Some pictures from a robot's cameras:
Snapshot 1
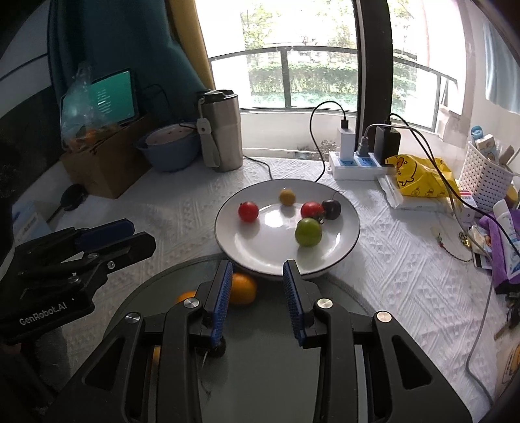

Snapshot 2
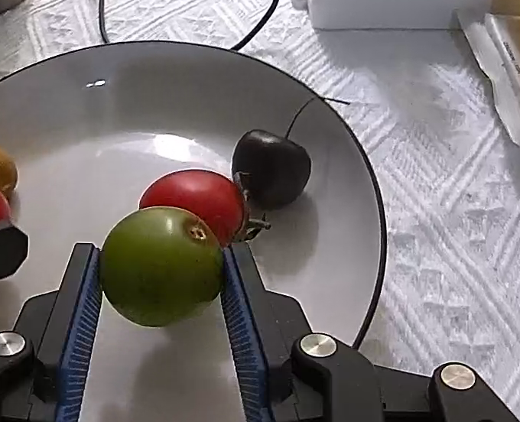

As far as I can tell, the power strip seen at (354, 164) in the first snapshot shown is 32.8 centimetres from the camera.
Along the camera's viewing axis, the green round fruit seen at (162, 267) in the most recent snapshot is 11.1 centimetres out.
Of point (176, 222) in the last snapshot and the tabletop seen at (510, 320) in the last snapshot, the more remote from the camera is the tabletop seen at (510, 320) in the last snapshot.
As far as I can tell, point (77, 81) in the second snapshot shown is 18.9 centimetres from the camera.
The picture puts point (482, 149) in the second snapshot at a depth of 19.3 centimetres.
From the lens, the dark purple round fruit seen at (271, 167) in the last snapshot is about 15.6 centimetres away.
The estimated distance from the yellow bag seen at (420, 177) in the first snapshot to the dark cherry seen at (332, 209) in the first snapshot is 16.0 centimetres.
